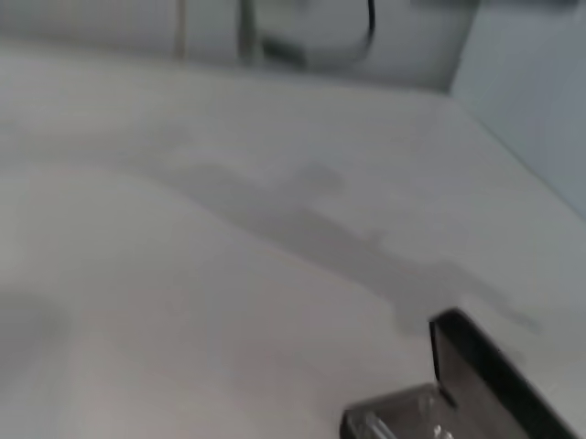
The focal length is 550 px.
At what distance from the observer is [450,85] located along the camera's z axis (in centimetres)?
74.3

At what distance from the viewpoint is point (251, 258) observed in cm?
37.9

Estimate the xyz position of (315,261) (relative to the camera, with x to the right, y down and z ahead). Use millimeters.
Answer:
(12, 28, 393)

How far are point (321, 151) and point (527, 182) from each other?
0.22m

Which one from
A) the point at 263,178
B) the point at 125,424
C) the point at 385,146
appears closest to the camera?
the point at 125,424

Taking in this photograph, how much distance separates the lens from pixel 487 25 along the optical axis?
662 millimetres

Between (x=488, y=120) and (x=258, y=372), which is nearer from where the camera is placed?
(x=258, y=372)

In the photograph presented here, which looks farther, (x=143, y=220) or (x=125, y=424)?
(x=143, y=220)

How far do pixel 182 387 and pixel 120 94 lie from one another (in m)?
0.32

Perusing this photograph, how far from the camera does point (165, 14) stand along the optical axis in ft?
1.97

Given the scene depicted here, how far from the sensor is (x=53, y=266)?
1.087ft

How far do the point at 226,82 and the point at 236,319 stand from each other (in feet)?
1.11

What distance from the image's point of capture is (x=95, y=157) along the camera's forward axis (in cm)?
42.5

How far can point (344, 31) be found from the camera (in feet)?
2.17

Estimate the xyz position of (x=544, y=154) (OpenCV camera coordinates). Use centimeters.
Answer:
(26.3, -7.2, 60.0)

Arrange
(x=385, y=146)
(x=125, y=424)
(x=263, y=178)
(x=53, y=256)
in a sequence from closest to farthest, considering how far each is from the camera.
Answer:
(x=125, y=424) → (x=53, y=256) → (x=263, y=178) → (x=385, y=146)

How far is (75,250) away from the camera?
34.6 cm

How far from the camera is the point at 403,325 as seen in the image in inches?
14.18

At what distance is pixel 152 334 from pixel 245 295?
0.211 feet

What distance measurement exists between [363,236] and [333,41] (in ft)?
1.08

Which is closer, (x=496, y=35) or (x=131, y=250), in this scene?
(x=131, y=250)

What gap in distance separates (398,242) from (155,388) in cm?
22.5

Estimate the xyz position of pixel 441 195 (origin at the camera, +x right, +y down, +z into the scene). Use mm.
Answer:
(132, -24, 514)
